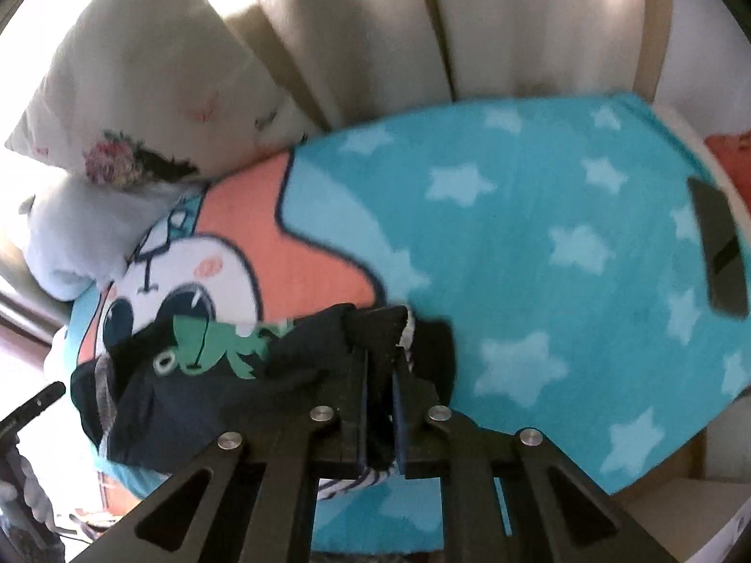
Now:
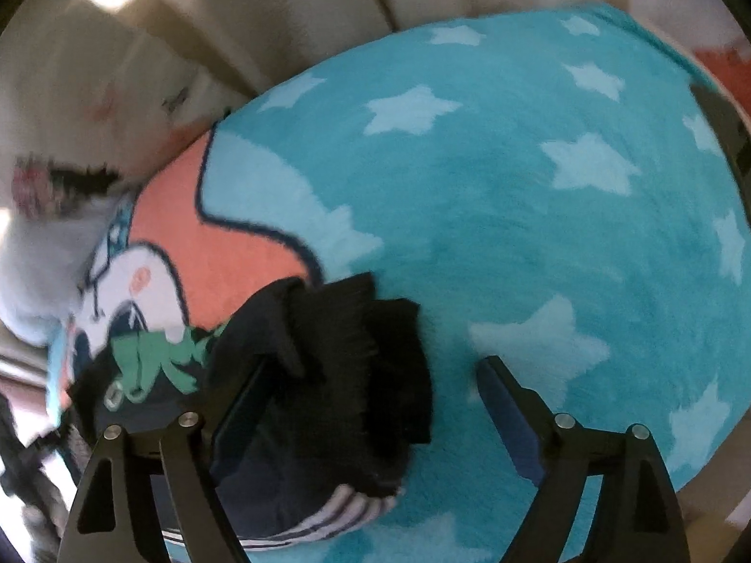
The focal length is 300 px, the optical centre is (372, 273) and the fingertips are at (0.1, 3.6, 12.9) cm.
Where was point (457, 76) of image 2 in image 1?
[498, 161]
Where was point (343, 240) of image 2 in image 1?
[403, 274]
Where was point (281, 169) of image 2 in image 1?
[357, 207]
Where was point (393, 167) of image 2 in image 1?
[443, 226]
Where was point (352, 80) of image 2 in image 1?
[419, 144]
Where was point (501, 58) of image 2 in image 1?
[535, 148]
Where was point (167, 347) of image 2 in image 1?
[235, 338]
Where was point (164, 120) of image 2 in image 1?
[252, 135]
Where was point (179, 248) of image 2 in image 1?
[256, 251]
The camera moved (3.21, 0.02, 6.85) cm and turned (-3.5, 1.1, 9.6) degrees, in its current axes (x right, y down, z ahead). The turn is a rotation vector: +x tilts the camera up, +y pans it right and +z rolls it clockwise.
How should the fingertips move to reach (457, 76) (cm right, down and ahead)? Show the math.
Match in image 1: (498, 161)
Lens distortion: too large to triangulate
Estimated depth ≈ 16.7 cm
Right of the camera ≈ 5.8 cm
Down from the camera ≈ -13.5 cm
From the fingertips = (right, down, depth) - fingertips = (5.8, -13.5, 16.7) - (0.1, 3.6, 12.9) = (5.7, -17.1, 3.8) cm
Between the fingers? no
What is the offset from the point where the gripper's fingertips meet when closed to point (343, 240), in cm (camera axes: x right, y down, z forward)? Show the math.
Match in image 1: (403, 274)
Lens distortion: small
Corrected for the turn = (403, 274) rotated by (3.5, -1.1, -9.6) degrees = (395, 251)
Disparity in x = 395 - 343 = 52 px
Pixels from centre = 395 - 372 = 23 px
Depth = (focal length · move right - pixels from centre · move ahead) / disparity = (300 · 3.21 - 23 · 6.85) / 52 = (963 - 157.55) / 52 = 805.45 / 52 = 15.5 cm
Right of the camera = (x - centre x) · depth / focal length = (343 - 372) · 15.5 / 300 = -1.5 cm
Down from the camera = (y - centre y) · depth / focal length = (240 - 273) · 15.5 / 300 = -1.7 cm
From the fingertips = (right, down, depth) - fingertips = (-1.5, -1.7, 15.5) - (0.1, 3.6, 12.9) = (-1.6, -5.3, 2.6) cm
Between the fingers? no
